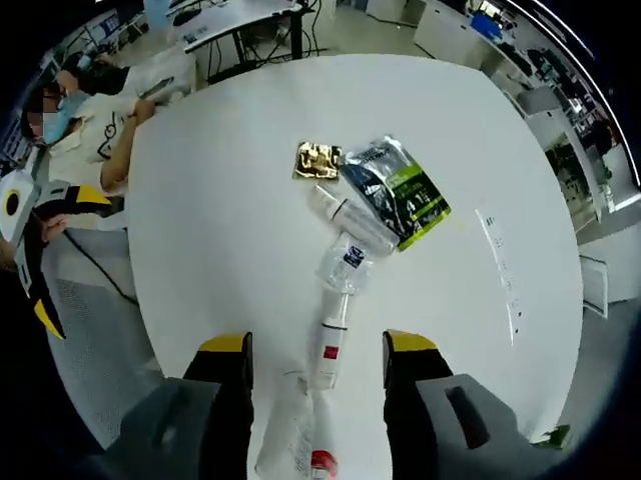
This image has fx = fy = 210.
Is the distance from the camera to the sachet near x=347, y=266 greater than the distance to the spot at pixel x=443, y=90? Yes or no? No
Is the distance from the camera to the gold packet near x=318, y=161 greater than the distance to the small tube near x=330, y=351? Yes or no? Yes
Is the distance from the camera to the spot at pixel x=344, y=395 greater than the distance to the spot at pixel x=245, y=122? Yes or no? No
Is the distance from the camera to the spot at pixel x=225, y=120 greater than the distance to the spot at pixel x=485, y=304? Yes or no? Yes
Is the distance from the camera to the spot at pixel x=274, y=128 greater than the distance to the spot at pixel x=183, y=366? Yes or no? Yes
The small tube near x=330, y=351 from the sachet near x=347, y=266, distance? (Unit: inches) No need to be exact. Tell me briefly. 4 in
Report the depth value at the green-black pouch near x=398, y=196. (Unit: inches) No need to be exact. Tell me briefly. 11 in or so.
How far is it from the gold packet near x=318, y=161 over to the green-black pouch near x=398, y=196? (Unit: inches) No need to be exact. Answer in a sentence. That's roughly 5 in.
